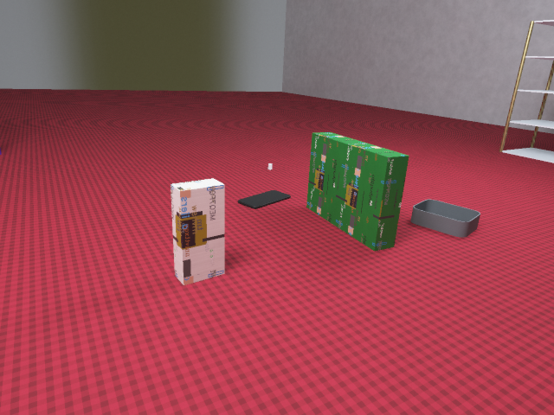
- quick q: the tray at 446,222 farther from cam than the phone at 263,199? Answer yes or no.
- no
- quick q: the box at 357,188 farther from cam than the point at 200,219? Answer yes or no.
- yes
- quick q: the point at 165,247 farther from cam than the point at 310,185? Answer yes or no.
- no
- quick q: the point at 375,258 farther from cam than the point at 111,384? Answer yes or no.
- yes
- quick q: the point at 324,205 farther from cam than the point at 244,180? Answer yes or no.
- no
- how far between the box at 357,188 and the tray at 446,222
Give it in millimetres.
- 263 mm
